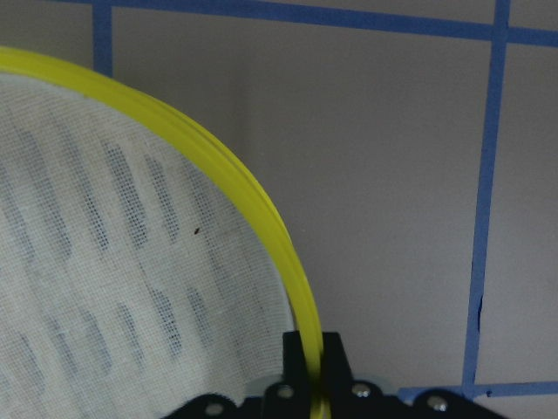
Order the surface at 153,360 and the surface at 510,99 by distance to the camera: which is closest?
surface at 153,360
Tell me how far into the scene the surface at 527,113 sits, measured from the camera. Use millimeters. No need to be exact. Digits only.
256
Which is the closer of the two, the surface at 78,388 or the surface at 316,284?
surface at 78,388
